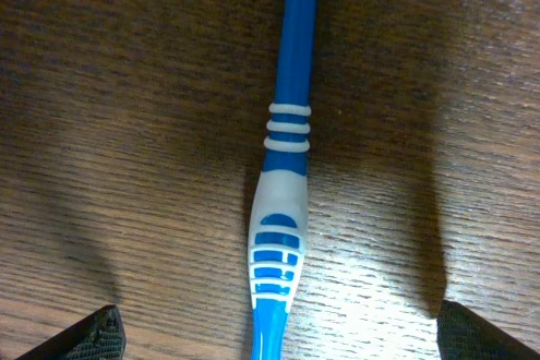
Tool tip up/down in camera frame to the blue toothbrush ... Up
